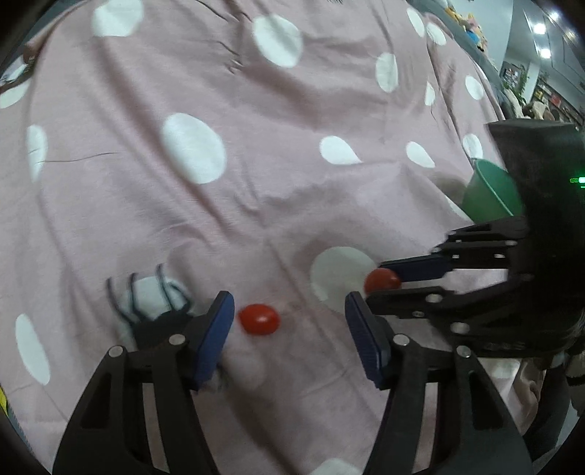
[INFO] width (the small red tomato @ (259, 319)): 1.1 in
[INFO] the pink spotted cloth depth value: 8.9 in
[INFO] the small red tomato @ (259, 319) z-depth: 5.8 in
